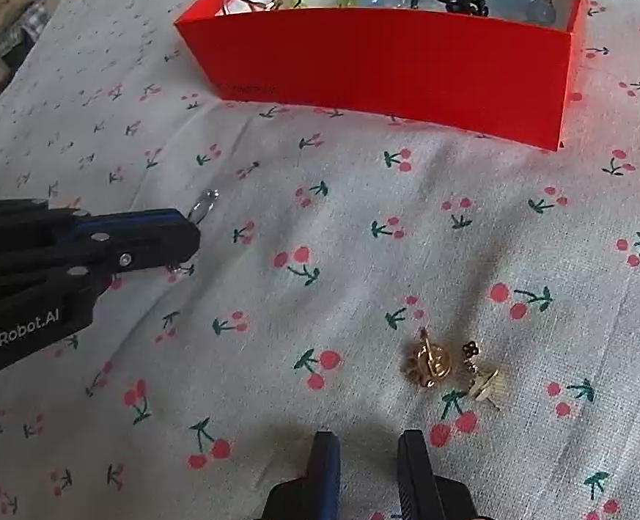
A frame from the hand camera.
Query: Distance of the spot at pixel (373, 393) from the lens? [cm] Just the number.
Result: 12.7
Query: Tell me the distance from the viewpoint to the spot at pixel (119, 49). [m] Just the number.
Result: 0.319
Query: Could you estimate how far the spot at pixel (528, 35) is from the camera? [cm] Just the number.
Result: 12.0
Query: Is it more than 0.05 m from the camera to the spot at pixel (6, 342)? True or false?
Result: true
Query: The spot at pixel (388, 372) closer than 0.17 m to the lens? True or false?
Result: true
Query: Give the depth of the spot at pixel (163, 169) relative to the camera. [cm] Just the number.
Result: 21.4
